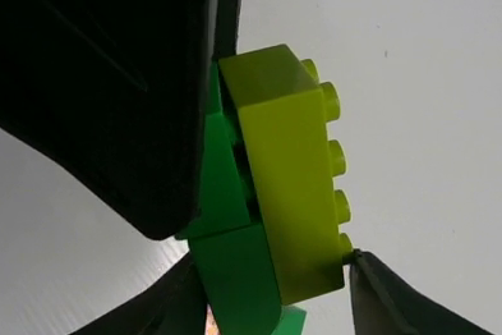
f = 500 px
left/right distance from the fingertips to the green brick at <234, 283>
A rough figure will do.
Left by 12 millimeters
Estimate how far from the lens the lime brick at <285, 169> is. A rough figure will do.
Around 118 millimeters
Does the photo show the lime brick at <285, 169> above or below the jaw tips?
Above
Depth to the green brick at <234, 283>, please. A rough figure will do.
Around 133 millimeters
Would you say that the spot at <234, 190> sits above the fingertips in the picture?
Yes
